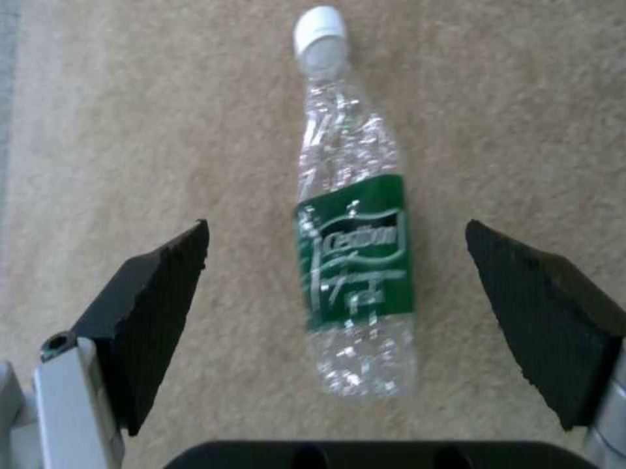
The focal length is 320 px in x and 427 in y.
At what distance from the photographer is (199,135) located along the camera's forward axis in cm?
24.6

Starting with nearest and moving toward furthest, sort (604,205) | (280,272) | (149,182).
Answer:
(604,205) → (280,272) → (149,182)

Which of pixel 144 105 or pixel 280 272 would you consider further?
pixel 144 105

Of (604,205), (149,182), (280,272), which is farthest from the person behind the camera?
(149,182)

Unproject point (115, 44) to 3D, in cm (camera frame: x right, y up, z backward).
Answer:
(-19.2, 13.8, -30.2)

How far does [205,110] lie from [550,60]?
0.218 metres

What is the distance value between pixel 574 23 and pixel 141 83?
0.308 metres

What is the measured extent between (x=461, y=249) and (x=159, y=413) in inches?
9.97

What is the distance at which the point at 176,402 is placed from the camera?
253mm

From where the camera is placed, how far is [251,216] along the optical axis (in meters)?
0.221

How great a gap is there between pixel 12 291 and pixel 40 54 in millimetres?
225

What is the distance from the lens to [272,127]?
0.704ft

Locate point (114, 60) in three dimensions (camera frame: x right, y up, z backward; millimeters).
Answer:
(-193, 126, -302)

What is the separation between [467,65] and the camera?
15.9 centimetres

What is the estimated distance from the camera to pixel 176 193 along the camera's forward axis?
257 mm

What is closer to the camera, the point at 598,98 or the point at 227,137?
the point at 598,98

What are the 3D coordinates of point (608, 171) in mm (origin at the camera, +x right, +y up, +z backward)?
(125, 20, -133)

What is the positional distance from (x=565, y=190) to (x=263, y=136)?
170 millimetres

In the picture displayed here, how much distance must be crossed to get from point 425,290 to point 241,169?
0.138 meters

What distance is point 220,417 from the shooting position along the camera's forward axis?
231mm

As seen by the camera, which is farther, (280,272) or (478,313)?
(280,272)

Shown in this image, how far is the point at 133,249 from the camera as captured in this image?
0.928 feet

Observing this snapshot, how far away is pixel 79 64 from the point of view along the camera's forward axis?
0.332m
